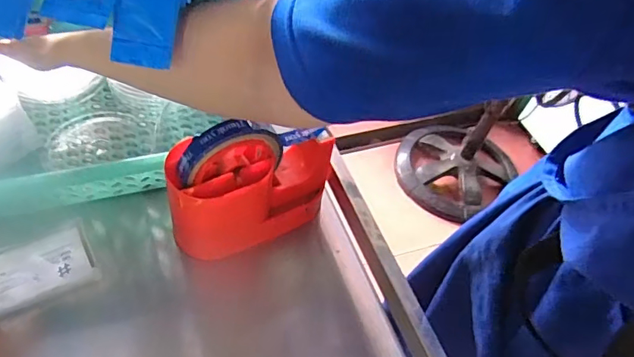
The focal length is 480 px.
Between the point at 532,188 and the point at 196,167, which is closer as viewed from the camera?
the point at 196,167

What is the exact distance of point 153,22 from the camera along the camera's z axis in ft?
0.951

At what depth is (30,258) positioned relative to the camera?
0.396 meters

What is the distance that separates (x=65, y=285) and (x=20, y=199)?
0.324 ft

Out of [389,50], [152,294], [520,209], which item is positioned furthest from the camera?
[520,209]

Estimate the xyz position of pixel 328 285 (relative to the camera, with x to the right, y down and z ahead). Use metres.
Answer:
(0.009, 0.103, 0.453)

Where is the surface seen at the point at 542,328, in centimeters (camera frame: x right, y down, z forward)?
(19.7, 13.5, 44.5)

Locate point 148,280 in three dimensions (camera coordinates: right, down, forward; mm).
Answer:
(-156, 94, 416)

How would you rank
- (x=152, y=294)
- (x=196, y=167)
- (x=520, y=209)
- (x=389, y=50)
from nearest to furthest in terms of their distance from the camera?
1. (x=389, y=50)
2. (x=196, y=167)
3. (x=152, y=294)
4. (x=520, y=209)

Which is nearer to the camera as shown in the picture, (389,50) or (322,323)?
(389,50)

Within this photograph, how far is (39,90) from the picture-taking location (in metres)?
0.592

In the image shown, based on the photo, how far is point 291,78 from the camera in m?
0.273

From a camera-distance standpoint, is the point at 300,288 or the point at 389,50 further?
the point at 300,288

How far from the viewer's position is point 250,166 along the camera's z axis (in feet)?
1.292

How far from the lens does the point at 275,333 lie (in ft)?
1.406

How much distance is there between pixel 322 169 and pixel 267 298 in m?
0.132

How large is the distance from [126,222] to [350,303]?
0.231 m

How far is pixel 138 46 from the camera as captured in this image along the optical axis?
288mm

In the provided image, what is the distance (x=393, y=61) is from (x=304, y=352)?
288mm

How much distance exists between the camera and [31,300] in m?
0.371

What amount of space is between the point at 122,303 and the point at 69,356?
61 millimetres

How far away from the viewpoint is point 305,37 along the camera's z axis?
25.4cm

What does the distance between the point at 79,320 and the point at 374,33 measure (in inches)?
13.12
